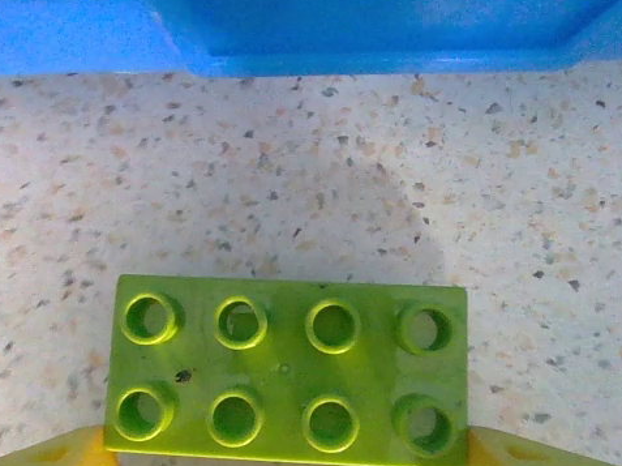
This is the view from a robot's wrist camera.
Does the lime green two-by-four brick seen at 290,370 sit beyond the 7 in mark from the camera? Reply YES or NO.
NO
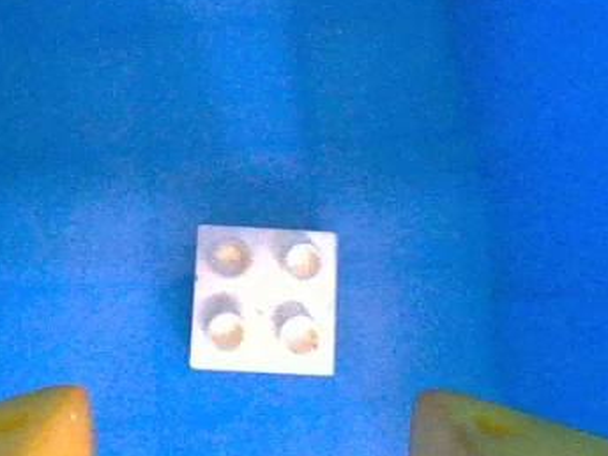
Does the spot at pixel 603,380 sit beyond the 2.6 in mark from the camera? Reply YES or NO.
YES
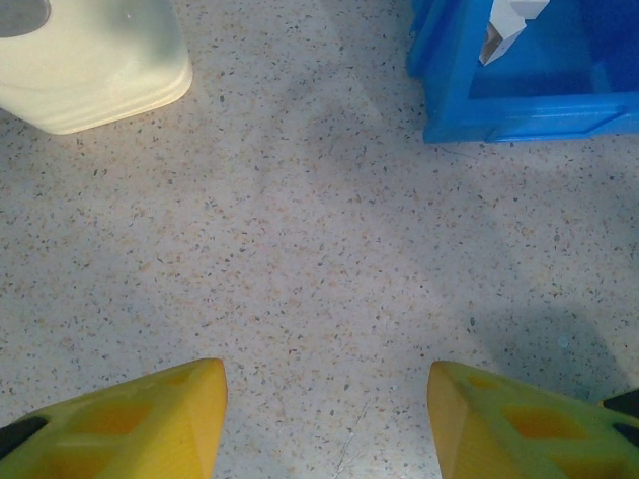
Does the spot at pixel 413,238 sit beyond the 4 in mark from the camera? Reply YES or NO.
YES
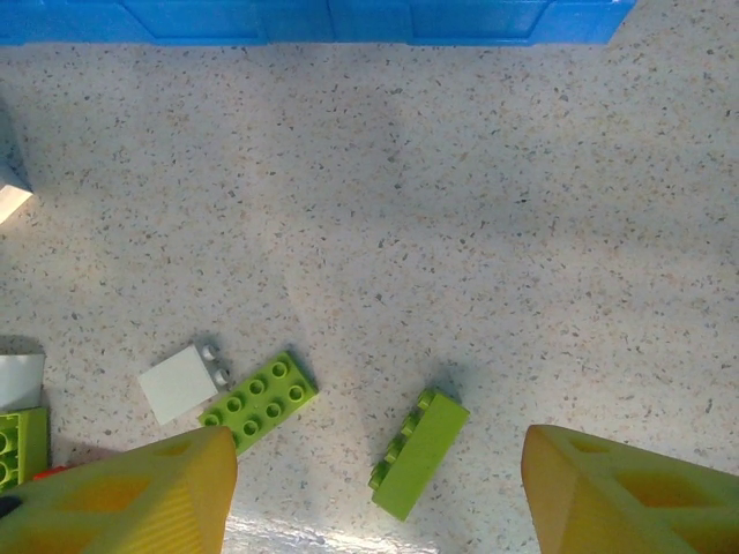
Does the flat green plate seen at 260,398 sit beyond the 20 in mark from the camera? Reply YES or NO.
NO
